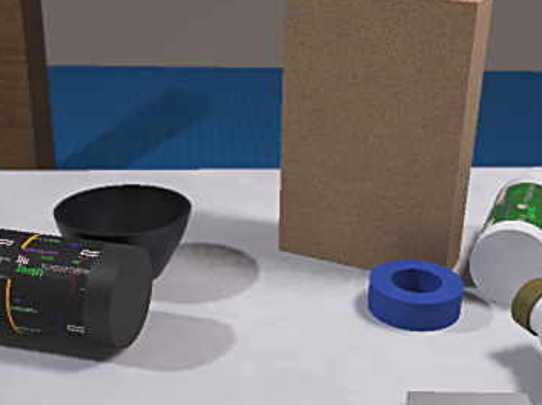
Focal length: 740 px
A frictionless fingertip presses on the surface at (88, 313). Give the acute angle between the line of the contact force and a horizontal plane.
7°

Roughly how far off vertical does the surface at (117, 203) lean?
19°

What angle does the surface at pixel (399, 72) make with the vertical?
0°

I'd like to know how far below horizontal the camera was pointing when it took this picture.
22°

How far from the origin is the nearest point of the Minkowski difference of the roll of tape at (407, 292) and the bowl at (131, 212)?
12 cm

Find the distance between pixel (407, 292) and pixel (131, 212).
20 cm

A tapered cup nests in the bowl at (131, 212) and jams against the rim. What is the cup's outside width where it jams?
8 cm

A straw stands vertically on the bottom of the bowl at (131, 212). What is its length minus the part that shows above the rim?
4 cm

